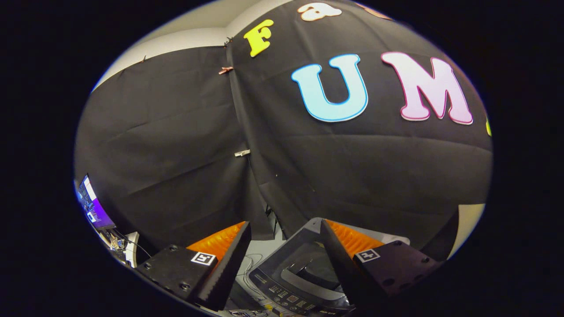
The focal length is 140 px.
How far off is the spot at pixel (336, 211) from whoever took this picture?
around 0.712 m
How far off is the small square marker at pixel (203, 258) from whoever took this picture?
around 0.060 m
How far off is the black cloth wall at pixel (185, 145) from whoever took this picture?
around 0.673 m
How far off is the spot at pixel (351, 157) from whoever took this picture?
around 0.557 m
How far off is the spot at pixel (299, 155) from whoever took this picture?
around 0.741 m
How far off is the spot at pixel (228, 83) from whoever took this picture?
around 0.820 m
